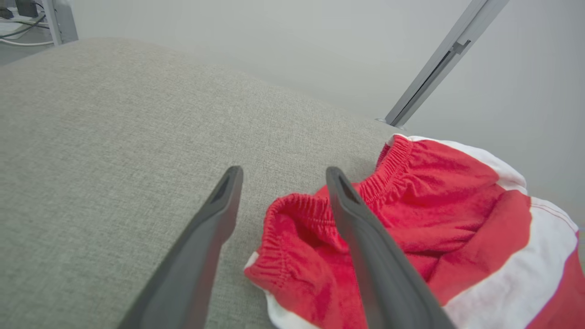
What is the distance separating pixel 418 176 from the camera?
0.187m

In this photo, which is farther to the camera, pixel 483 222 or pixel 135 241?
pixel 483 222

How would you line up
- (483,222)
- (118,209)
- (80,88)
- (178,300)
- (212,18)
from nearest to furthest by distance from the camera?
1. (178,300)
2. (118,209)
3. (483,222)
4. (80,88)
5. (212,18)

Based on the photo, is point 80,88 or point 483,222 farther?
point 80,88

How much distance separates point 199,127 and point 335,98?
51.0cm

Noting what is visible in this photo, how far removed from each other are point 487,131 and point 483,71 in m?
0.198

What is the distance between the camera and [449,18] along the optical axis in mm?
493

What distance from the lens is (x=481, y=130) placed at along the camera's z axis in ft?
2.146

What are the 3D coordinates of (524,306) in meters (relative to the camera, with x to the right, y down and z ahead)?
(0.148, 0.096, 0.132)

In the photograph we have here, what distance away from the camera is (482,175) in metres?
0.190

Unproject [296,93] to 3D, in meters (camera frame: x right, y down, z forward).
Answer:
(0.007, -0.096, 0.341)

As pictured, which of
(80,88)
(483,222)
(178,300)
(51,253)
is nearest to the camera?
(178,300)

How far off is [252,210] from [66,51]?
1.007ft

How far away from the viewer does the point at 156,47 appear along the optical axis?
32.2 centimetres

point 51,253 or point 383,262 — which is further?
point 51,253

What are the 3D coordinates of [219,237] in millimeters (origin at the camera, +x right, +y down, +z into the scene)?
(-25, 27, 76)

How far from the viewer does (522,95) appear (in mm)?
570

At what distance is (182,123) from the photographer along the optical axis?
21.3 centimetres

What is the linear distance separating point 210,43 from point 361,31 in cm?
39.7

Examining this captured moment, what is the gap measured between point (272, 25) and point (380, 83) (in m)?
0.321

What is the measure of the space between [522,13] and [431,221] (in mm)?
608

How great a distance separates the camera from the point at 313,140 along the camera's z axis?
0.848ft

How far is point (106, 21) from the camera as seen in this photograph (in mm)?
605
